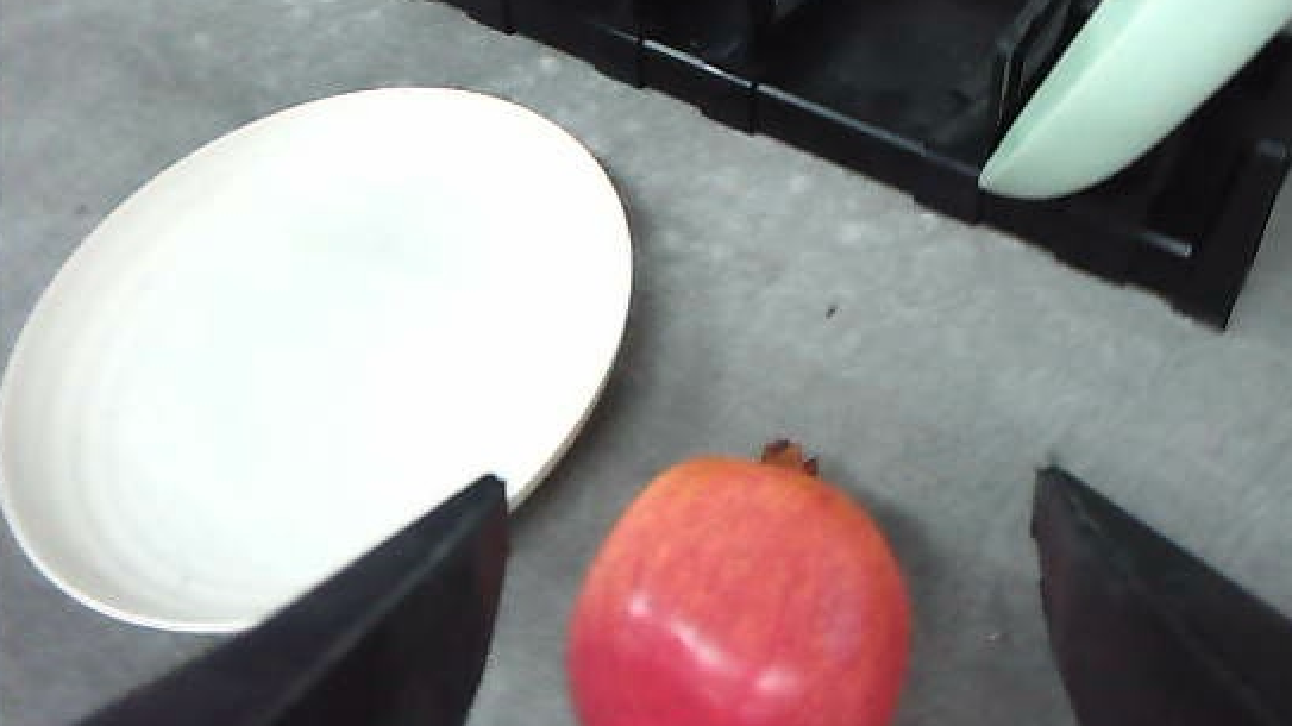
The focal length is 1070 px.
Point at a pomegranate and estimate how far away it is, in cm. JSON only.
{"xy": [738, 639], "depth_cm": 22.6}
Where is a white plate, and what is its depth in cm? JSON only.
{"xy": [353, 313], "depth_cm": 37.7}
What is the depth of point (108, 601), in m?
0.30
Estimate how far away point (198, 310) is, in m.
0.39
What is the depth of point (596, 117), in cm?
42.2
